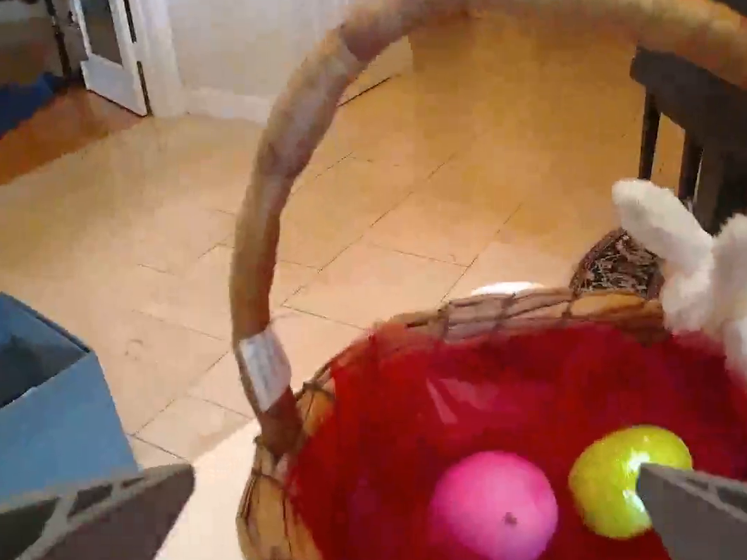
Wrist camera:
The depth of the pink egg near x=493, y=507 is twenty-one centimetres.
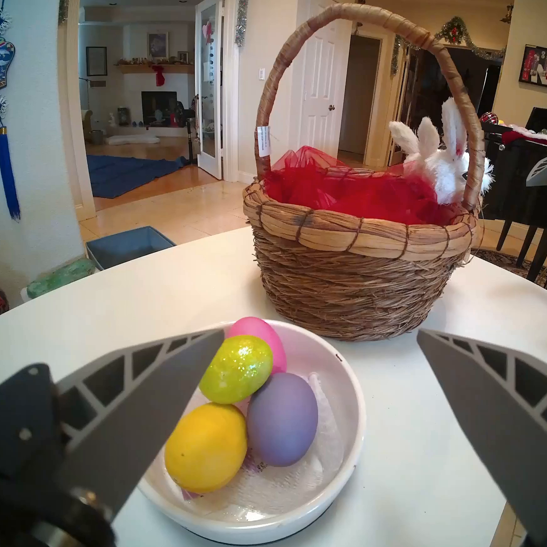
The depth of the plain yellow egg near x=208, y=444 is fourteen centimetres.
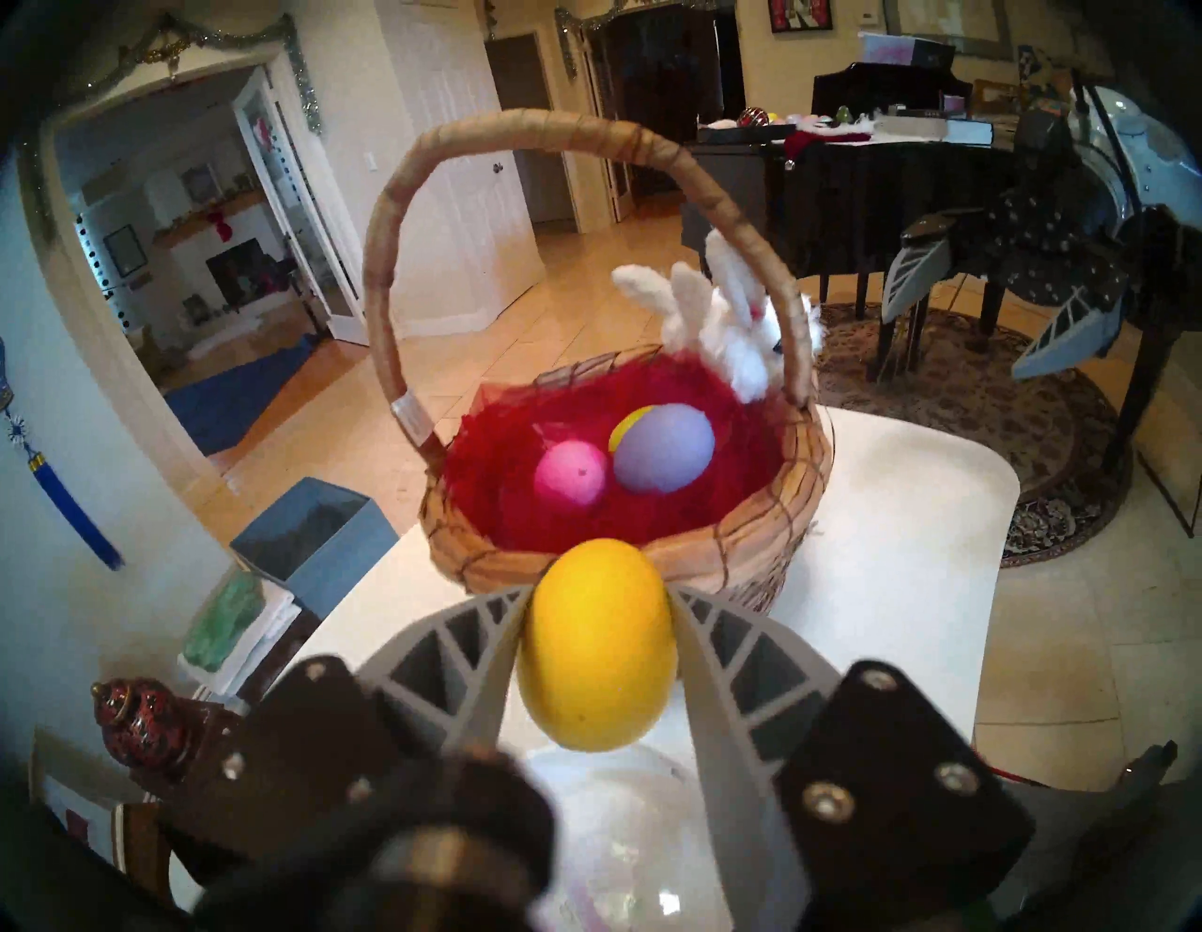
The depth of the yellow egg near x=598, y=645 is eleven centimetres.
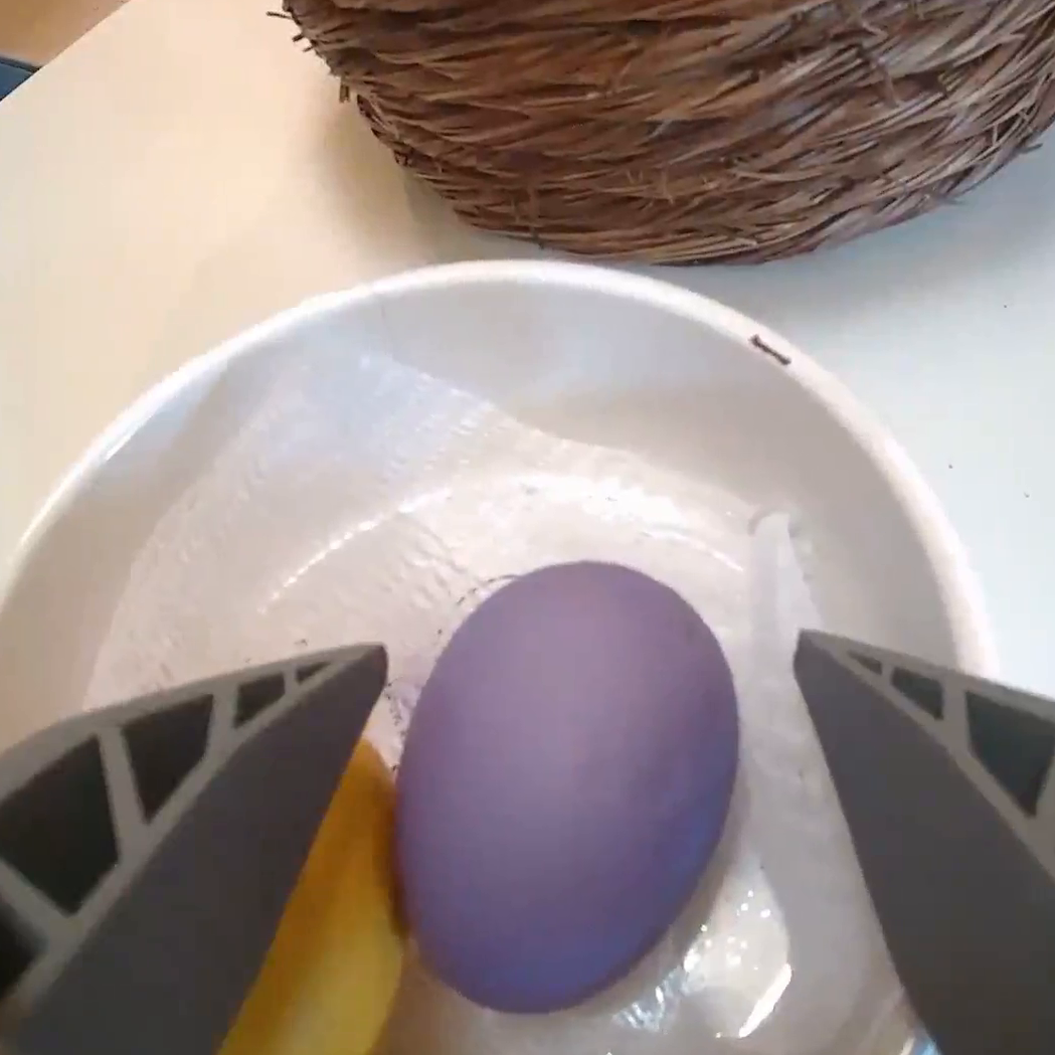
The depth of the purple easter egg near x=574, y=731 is eleven centimetres.
